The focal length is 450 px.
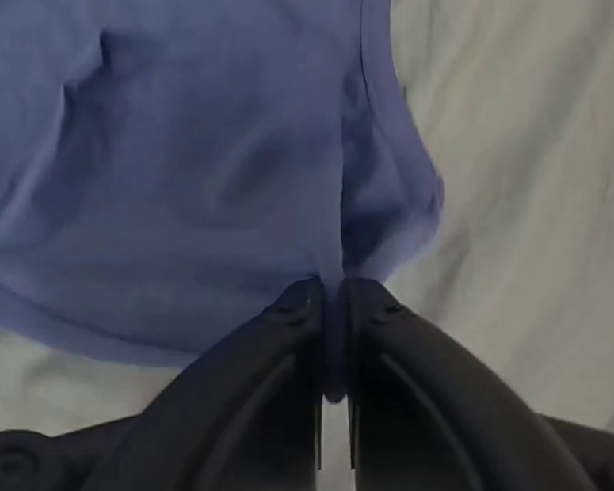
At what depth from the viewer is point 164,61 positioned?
24.0 cm

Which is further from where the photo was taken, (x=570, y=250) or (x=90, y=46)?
(x=90, y=46)

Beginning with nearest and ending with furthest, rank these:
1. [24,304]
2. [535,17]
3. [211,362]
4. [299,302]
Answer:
[211,362] < [299,302] < [24,304] < [535,17]

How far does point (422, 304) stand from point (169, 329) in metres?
0.111

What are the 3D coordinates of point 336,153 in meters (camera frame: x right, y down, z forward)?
(0.014, -0.044, 0.211)

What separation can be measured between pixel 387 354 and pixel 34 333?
0.650 ft

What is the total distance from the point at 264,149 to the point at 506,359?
0.492 ft

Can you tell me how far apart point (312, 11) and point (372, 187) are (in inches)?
4.61

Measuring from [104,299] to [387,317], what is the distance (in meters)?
0.154

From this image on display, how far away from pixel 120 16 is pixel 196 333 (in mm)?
209

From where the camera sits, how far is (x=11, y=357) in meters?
0.213

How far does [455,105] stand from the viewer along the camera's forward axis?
0.219 meters

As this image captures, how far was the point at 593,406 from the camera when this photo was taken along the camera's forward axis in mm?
175

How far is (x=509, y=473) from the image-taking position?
0.054 meters

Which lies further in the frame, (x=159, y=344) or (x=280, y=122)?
(x=280, y=122)

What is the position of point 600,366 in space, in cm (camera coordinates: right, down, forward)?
(13.0, 6.5, 17.9)

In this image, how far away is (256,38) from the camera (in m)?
0.237

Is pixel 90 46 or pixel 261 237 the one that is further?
pixel 90 46

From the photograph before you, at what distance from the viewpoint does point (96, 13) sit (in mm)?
257

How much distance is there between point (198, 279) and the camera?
0.200 m

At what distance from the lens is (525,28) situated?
0.744 feet

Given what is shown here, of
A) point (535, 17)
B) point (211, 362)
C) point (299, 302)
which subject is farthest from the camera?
point (535, 17)

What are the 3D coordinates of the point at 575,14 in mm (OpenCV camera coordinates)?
(174, -136, 225)
